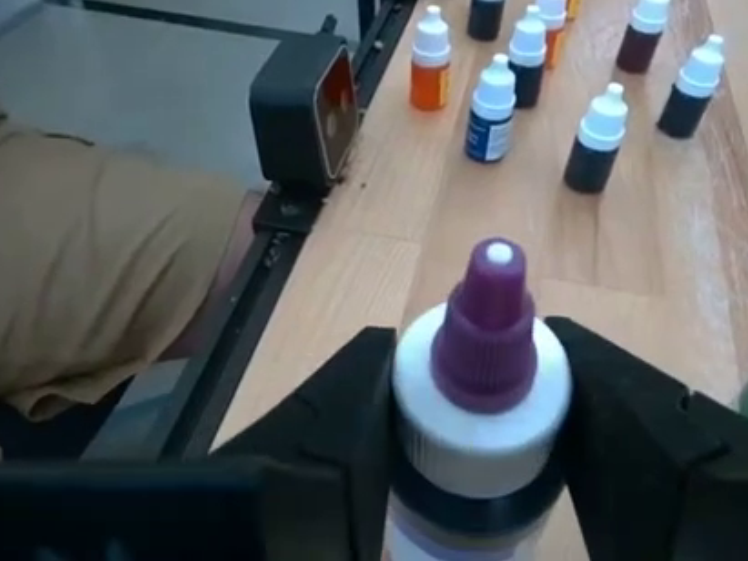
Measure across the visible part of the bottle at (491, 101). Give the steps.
Actual span ≈ 4.7 cm
Edge pixels: (486, 162), (496, 55)
Span in the image = √((496 - 486)² + (162 - 55)²) = 107 px
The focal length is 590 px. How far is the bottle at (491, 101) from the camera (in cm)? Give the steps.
Distance = focal length × actual span / span in the image = 590 × 4.7 / 107 = 25.9 cm
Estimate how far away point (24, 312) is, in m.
0.511
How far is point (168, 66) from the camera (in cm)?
175.0
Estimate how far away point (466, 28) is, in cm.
34.3
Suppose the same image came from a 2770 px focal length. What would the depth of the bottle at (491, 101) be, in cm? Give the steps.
Distance = focal length × actual span / span in the image = 2770 × 4.7 / 107 = 121.7 cm
